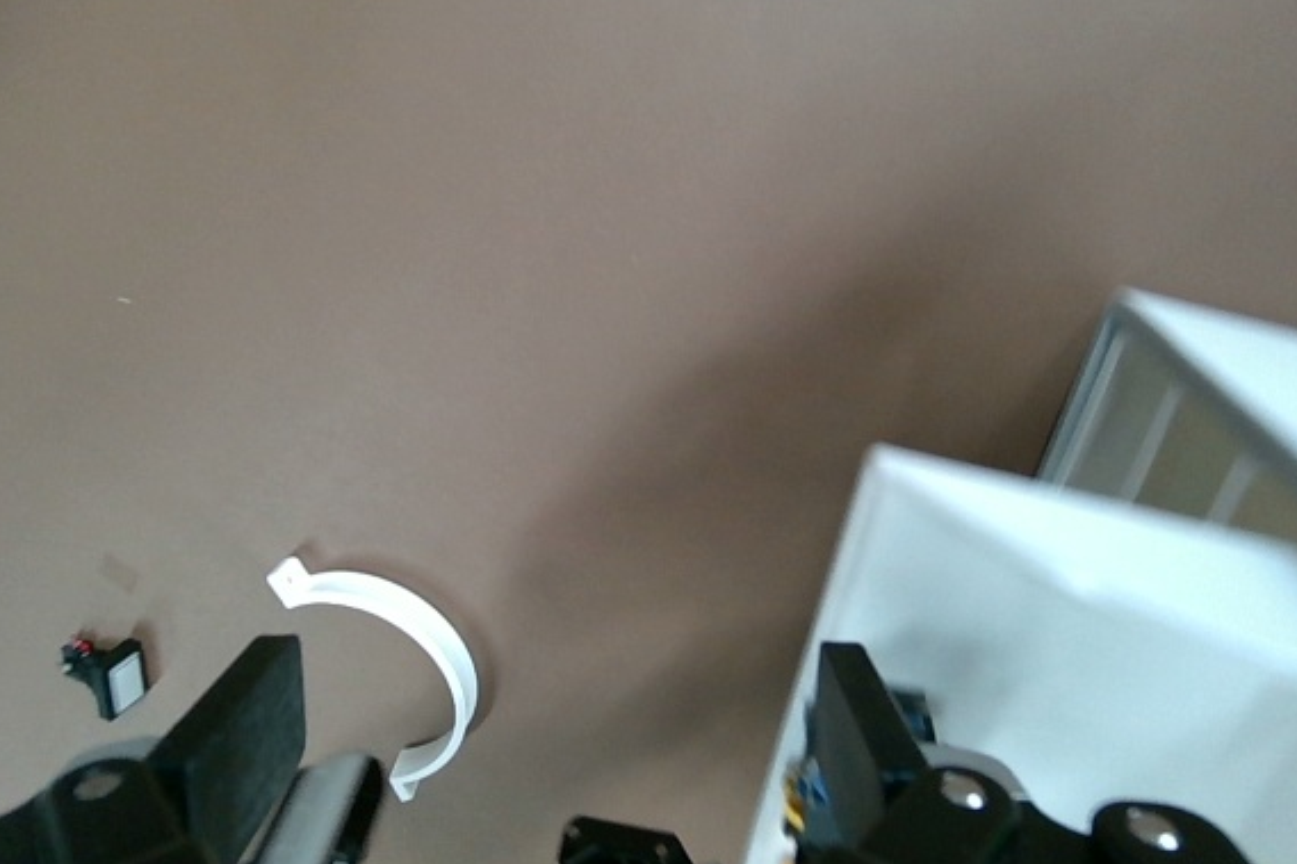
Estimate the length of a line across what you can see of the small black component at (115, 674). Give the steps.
Actual span: about 6.0 cm
Endpoints: (84, 637), (135, 698)
Apparent span = sqrt((135 - 84)^2 + (698 - 637)^2) = 80 px
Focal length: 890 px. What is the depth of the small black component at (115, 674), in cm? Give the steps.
Depth = focal length * actual span / apparent span = 890 * 6.0 / 80 = 66.8 cm
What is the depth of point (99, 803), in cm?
10.3
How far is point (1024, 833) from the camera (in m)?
0.102
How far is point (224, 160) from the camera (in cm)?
49.7
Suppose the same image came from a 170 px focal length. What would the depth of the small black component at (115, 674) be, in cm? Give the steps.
Depth = focal length * actual span / apparent span = 170 * 6.0 / 80 = 12.8 cm
